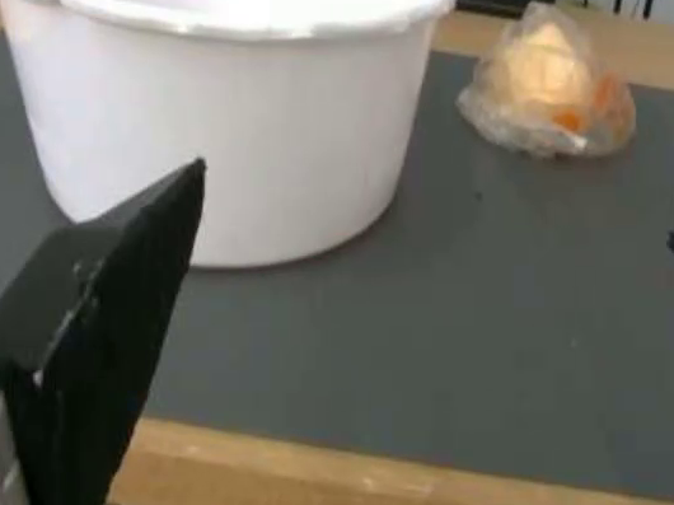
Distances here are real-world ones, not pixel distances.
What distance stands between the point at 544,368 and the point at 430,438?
6.2 cm

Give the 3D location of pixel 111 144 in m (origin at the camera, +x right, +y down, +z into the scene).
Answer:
(-0.088, -0.032, 0.248)

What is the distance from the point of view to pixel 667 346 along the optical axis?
265mm

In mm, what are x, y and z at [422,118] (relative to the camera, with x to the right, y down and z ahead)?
(61, -70, 425)

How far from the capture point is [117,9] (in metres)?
0.211

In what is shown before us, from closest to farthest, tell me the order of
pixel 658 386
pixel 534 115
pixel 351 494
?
1. pixel 351 494
2. pixel 658 386
3. pixel 534 115

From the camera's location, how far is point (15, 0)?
240mm

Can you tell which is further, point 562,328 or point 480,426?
point 562,328

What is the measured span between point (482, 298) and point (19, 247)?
206 mm

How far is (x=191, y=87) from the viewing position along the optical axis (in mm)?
225

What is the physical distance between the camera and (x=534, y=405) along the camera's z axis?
0.774 ft

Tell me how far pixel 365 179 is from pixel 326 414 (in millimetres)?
85

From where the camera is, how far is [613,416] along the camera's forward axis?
0.233 meters

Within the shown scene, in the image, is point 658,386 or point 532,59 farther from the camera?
point 532,59

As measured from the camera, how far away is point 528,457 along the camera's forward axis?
21.8 cm

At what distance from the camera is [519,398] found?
0.779 ft

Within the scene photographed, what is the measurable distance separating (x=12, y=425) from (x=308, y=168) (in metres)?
0.176

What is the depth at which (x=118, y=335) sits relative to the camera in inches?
3.87

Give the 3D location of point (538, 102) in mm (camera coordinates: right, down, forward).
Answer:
(128, -71, 376)

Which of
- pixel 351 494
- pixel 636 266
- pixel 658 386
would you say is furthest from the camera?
pixel 636 266

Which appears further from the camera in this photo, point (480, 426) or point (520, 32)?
point (520, 32)

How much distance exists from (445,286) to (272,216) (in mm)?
85

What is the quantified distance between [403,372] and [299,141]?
3.11 inches
